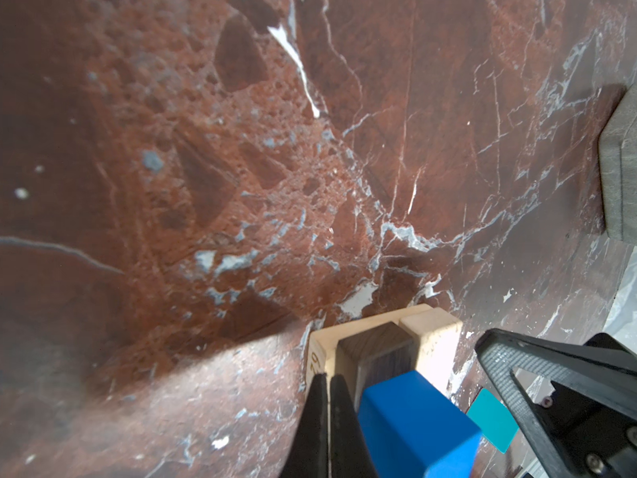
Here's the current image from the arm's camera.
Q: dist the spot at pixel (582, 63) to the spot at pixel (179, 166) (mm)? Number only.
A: 258
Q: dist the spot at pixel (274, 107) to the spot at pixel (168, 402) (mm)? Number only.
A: 99
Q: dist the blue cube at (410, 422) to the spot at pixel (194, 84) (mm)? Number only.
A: 116
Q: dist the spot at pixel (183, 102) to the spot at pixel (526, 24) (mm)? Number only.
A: 174
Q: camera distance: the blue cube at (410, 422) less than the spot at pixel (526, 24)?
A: Yes.
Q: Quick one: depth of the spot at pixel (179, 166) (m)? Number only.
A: 0.078
